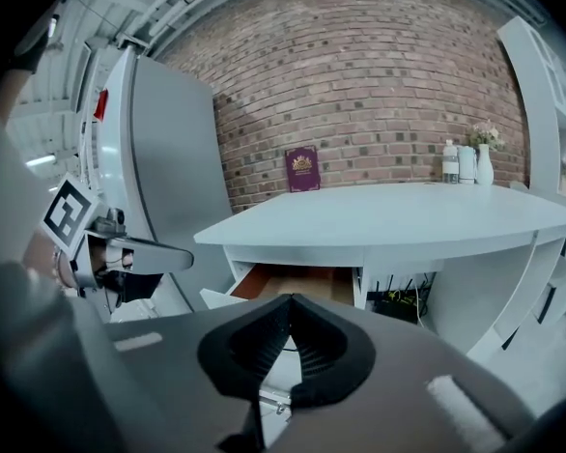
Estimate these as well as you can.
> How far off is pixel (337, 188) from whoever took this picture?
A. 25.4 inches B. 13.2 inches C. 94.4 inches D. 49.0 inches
A
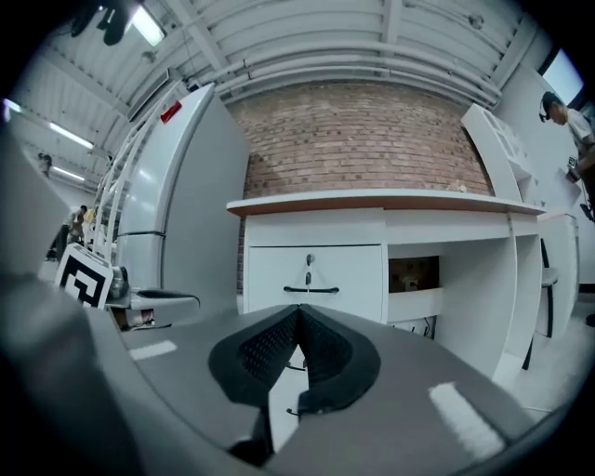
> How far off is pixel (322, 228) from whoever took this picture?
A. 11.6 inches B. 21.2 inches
A
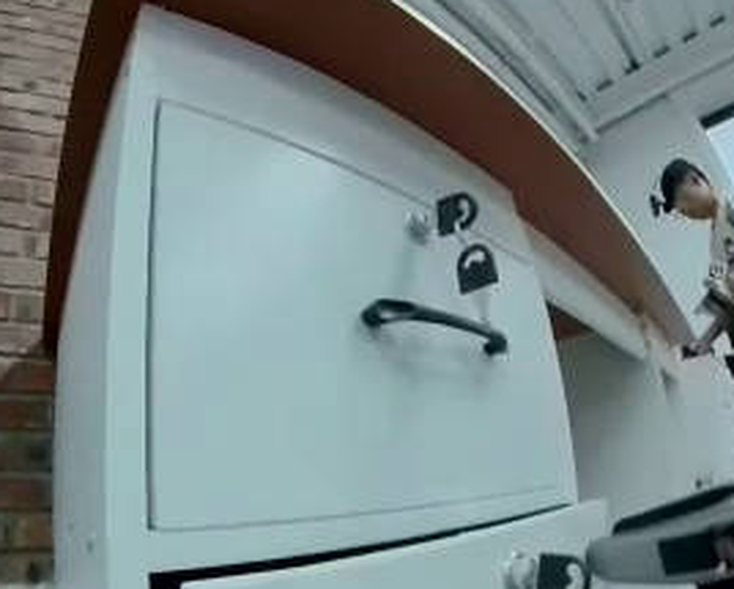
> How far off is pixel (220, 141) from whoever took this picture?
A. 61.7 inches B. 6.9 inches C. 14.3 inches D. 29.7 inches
B
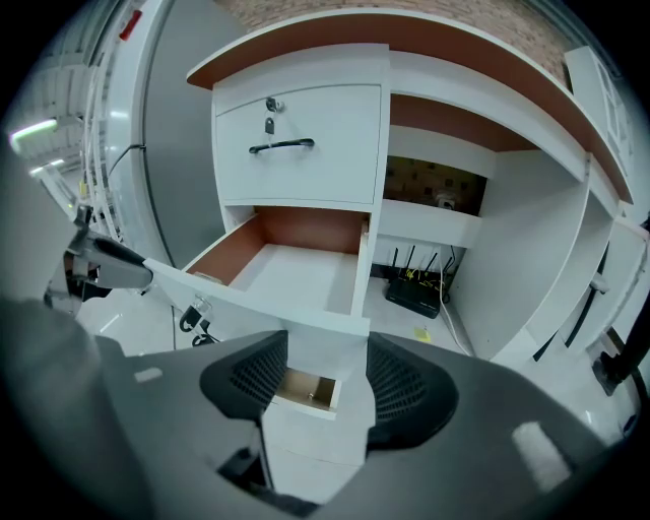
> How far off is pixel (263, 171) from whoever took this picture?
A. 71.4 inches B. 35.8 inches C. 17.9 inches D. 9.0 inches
D
